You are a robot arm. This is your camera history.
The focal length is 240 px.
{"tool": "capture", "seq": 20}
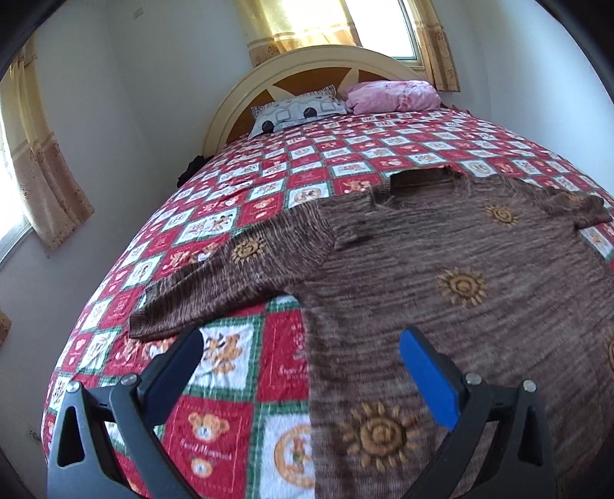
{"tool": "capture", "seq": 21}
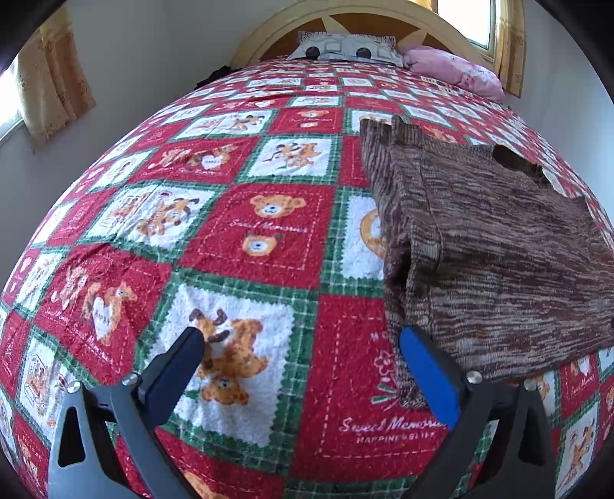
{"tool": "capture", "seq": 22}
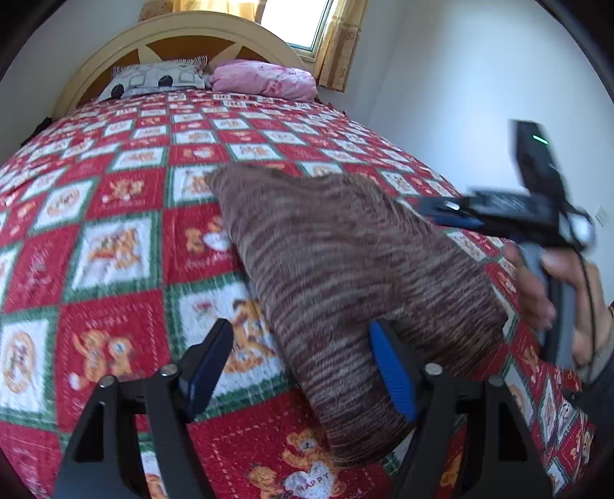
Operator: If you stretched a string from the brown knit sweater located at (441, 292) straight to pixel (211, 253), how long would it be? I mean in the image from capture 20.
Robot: 337mm
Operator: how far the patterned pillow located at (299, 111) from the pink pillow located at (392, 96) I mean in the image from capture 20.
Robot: 556mm
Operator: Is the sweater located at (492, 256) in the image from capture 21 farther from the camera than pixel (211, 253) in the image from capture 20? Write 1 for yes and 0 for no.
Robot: 0
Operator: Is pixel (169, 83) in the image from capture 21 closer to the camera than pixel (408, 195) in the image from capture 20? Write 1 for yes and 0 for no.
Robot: 0
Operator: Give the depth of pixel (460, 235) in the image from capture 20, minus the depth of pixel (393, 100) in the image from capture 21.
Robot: -98mm
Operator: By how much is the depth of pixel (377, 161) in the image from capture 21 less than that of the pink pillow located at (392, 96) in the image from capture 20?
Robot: 834mm
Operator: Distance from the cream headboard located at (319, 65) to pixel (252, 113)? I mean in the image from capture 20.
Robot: 598mm
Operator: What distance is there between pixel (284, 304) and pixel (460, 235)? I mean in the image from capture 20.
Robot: 228mm
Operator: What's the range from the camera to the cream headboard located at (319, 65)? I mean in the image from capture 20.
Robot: 1199mm
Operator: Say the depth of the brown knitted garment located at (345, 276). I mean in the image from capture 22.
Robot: 133mm
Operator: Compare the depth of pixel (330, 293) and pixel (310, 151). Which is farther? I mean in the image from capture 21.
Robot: Pixel (310, 151)
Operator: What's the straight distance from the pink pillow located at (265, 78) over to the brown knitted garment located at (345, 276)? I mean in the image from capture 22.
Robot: 1238mm
